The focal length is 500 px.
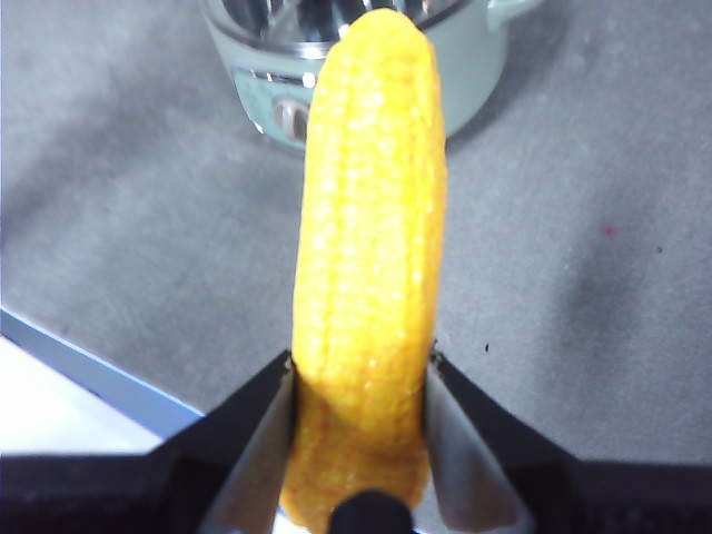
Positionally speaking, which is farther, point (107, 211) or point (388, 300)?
point (107, 211)

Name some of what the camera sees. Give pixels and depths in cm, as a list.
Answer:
- corn (367,256): 11.3 cm

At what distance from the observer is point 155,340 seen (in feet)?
1.338

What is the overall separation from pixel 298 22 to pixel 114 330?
31.3cm

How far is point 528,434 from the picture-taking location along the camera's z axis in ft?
0.295

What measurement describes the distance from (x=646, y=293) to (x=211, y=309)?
330 mm

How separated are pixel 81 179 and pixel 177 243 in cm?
14.0

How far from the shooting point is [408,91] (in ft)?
0.376

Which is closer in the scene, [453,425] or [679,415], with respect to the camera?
[453,425]

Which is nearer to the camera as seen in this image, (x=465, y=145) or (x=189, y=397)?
(x=189, y=397)

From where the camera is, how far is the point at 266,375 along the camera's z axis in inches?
4.44

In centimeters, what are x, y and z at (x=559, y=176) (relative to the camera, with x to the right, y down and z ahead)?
(15.9, -7.3, 41.1)

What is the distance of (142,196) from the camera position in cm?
47.6

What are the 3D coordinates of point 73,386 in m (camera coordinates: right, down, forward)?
(-0.237, 0.099, 0.410)

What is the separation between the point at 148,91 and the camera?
538mm

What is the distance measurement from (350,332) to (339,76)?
0.059 m

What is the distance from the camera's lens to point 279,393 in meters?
0.104

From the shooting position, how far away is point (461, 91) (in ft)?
1.251
